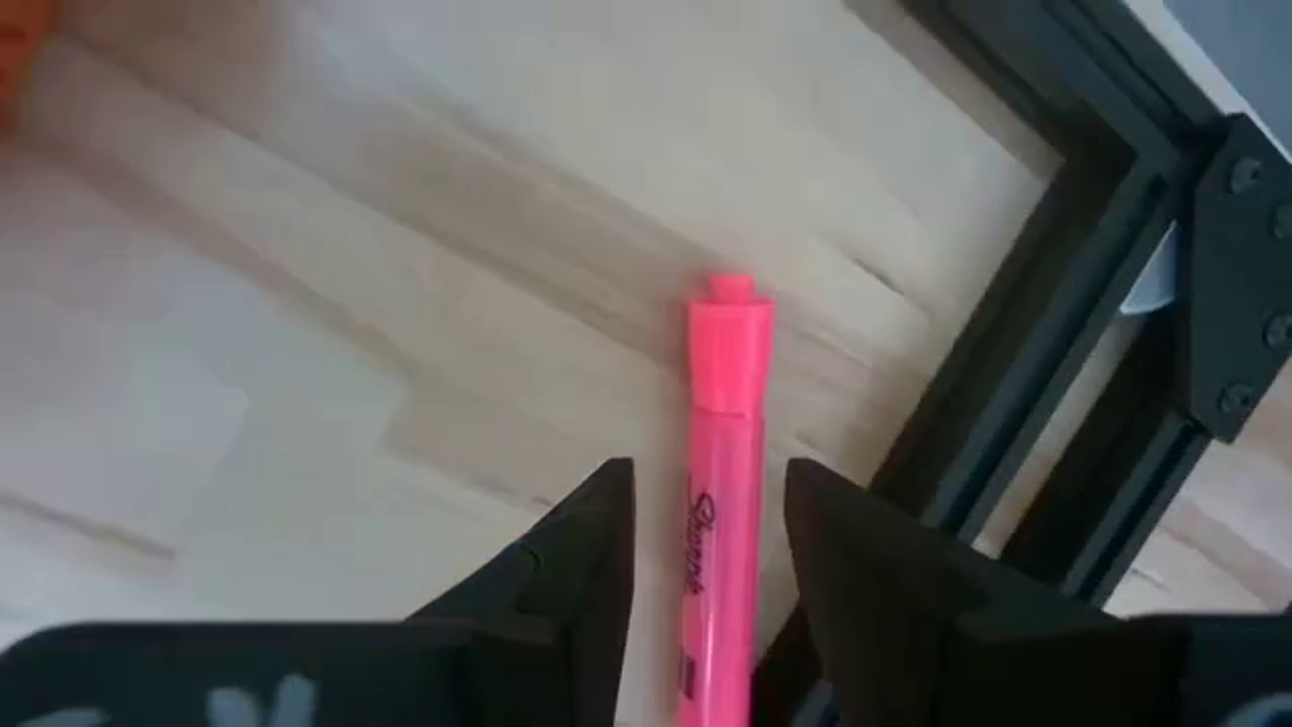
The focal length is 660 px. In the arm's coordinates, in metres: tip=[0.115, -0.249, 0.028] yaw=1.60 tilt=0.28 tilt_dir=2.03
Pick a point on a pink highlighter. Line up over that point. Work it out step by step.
Pink highlighter: pixel (729, 316)
Where the gripper would land: (644, 400)
Gap right in the image ≈ 0.017 m
Gap up in the image ≈ 0.021 m
Image right, in the arm's axes = (cos(yaw), sin(yaw)) = (cos(1.60), sin(1.60)) = (-0.029, 1.000)
Image up, in the arm's axes = (-sin(yaw), cos(yaw)) = (-1.000, -0.029)
Move = gap right × image right + gap up × image up = 0.017 × (-0.029, 1.000) + 0.021 × (-1.000, -0.029) = (-0.021, 0.016) m
Target = tip + move = (0.115, -0.249) + (-0.021, 0.016) = (0.094, -0.233) m
Distance to move = √((-0.021)² + 0.016²) = 0.026 m
Lined up before moving (within 0.02 m)? 0.026 ≥ 0.02, so no
